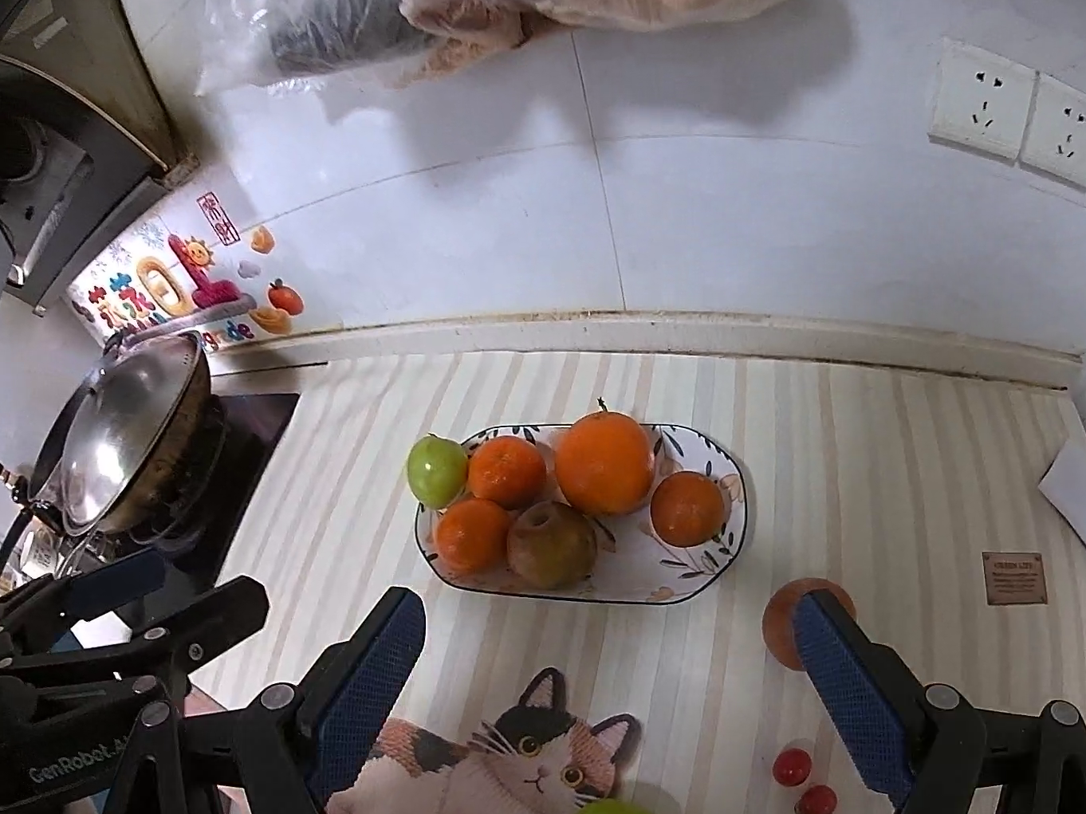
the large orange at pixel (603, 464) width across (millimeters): 72
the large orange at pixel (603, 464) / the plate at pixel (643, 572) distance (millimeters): 90
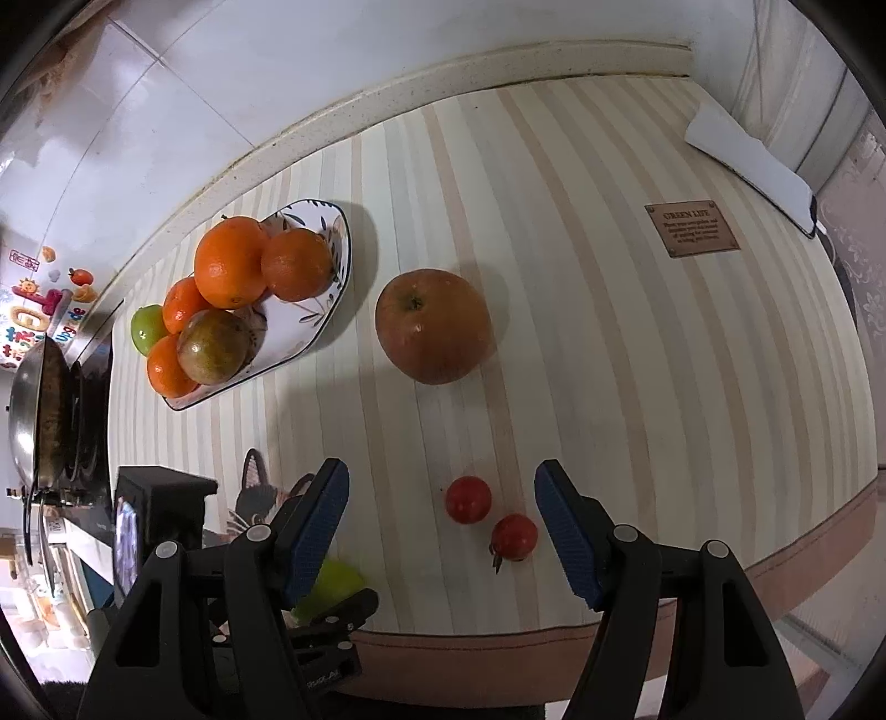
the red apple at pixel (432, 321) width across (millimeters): 60
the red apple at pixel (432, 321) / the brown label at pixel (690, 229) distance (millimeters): 211
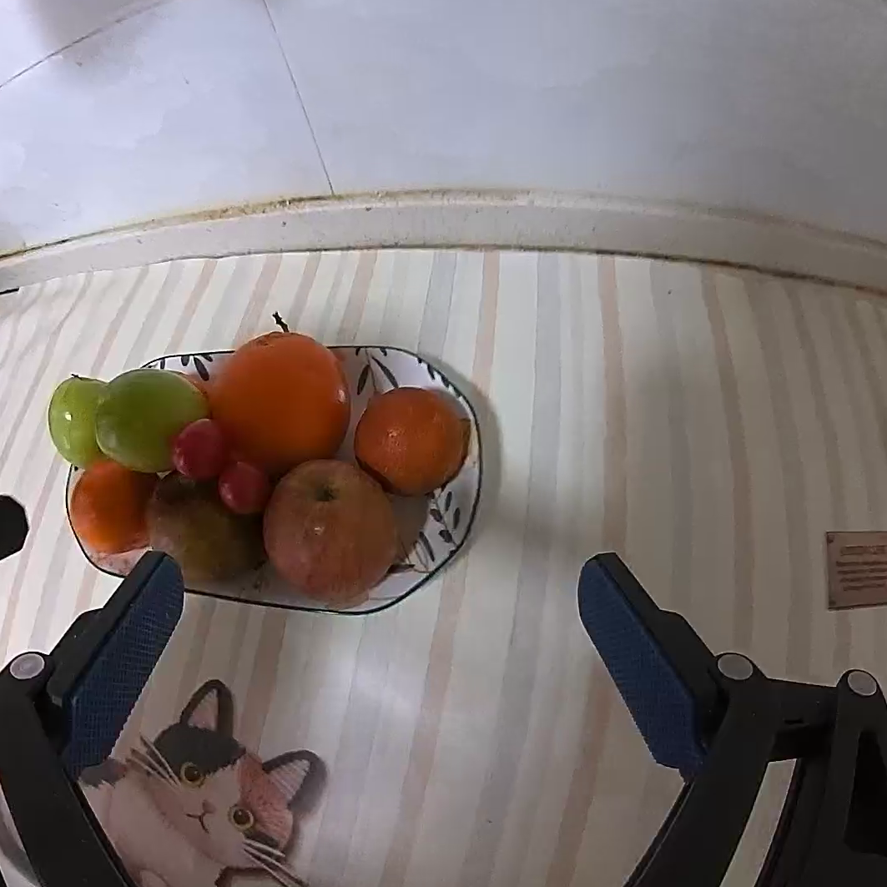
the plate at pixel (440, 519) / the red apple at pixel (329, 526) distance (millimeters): 69
